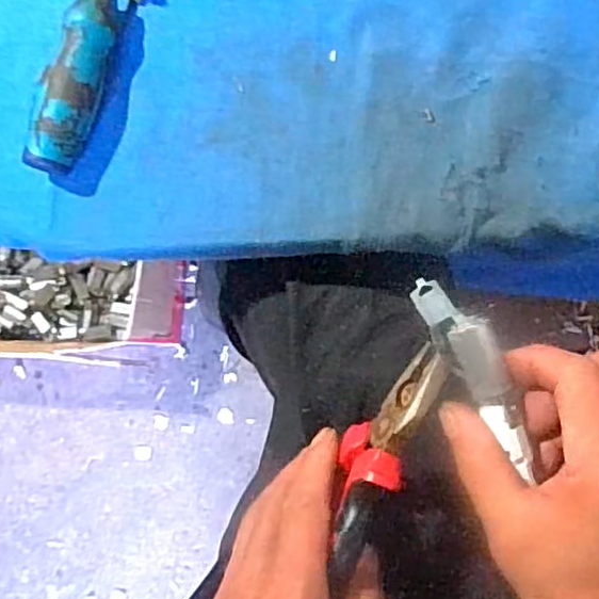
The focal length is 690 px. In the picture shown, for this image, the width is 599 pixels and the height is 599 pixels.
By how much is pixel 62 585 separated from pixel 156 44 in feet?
2.848

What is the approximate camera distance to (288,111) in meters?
0.397

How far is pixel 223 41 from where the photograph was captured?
40.7 cm

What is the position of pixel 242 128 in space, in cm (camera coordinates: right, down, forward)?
(-3.1, -9.9, 40.0)

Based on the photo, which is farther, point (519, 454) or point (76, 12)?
point (76, 12)

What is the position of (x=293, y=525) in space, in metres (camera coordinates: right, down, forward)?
(0.000, 0.101, 0.321)

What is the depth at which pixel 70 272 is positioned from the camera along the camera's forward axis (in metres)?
1.044

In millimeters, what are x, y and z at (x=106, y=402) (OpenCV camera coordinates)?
(-273, 146, 1076)

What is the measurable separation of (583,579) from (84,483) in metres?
0.919

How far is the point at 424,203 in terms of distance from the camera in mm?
375

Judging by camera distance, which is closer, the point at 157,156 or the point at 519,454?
the point at 519,454

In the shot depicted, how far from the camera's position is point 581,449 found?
25.5cm

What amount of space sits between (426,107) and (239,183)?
0.115 meters

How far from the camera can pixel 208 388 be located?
1.051 metres

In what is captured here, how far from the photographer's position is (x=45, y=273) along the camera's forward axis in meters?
1.054

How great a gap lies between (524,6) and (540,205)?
11.8cm

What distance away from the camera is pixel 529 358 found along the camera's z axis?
285 mm

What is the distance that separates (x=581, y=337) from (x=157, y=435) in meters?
0.629

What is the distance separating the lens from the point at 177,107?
16.01 inches

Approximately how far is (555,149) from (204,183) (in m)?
0.199
